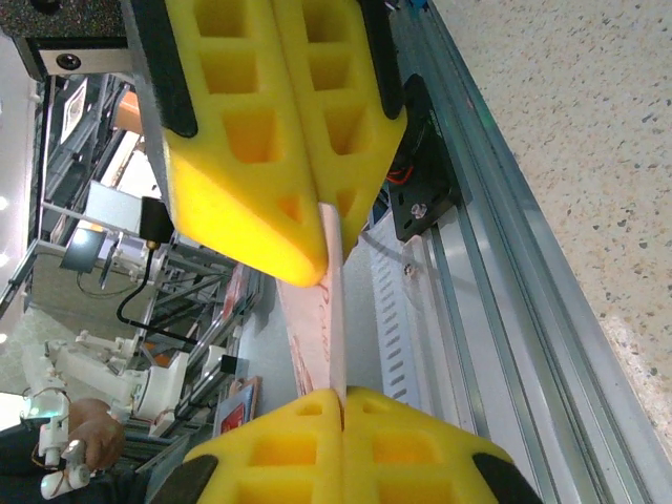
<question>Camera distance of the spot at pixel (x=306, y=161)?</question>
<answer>The camera is 3.1 inches from the spot at pixel (x=306, y=161).</answer>
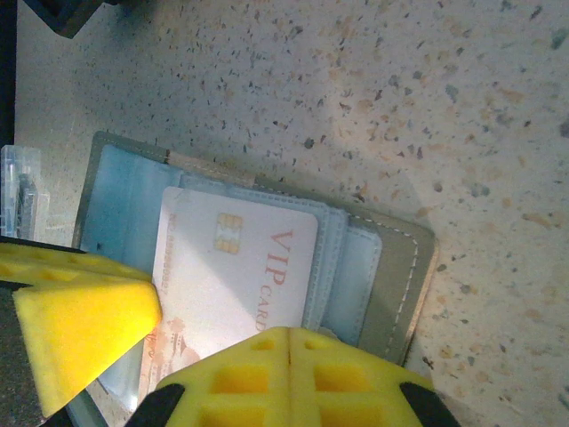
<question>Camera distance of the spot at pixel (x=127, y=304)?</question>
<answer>The camera is 4.2 inches from the spot at pixel (x=127, y=304).</answer>
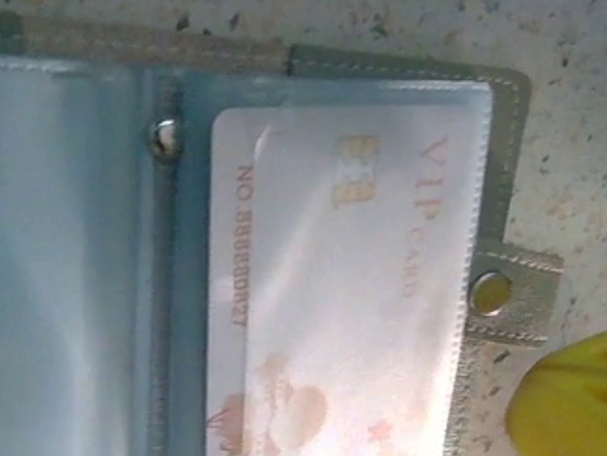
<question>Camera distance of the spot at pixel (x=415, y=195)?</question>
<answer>The camera is 5.2 inches from the spot at pixel (x=415, y=195).</answer>
